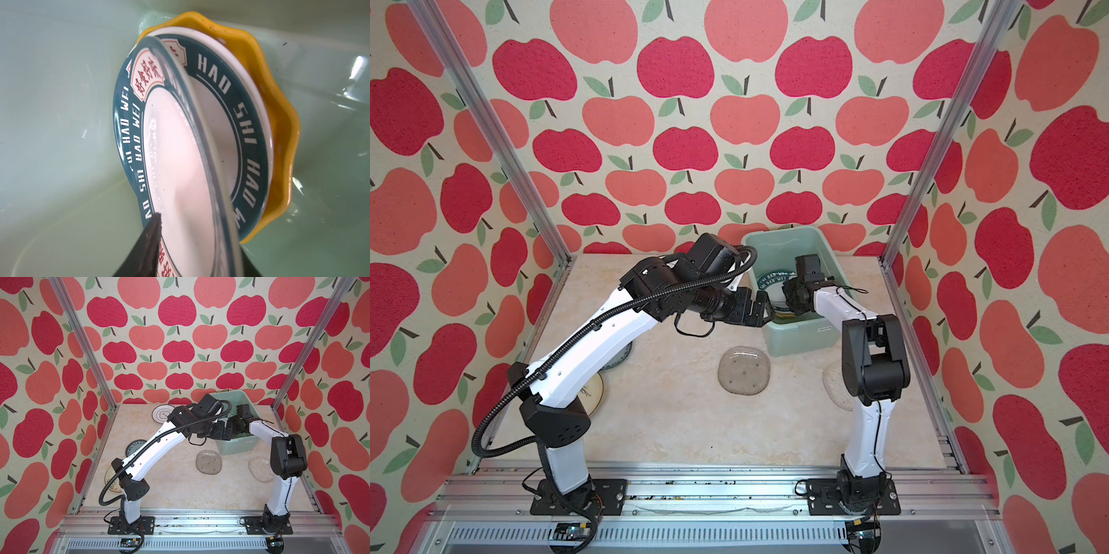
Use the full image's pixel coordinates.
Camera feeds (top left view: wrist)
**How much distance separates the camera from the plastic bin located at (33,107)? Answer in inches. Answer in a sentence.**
Looking through the camera, the plastic bin located at (33,107) is about 5.6 in away.

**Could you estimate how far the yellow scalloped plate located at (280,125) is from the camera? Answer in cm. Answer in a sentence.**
The yellow scalloped plate located at (280,125) appears at a camera distance of 9.0 cm.

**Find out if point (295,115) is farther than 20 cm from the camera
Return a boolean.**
false

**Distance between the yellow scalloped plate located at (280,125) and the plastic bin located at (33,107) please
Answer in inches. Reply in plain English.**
Straight-line distance, the yellow scalloped plate located at (280,125) to the plastic bin located at (33,107): 8.0 in.

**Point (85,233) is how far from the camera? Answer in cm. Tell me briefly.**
Measured from the camera, point (85,233) is 16.9 cm away.

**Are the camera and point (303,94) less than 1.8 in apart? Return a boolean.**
false

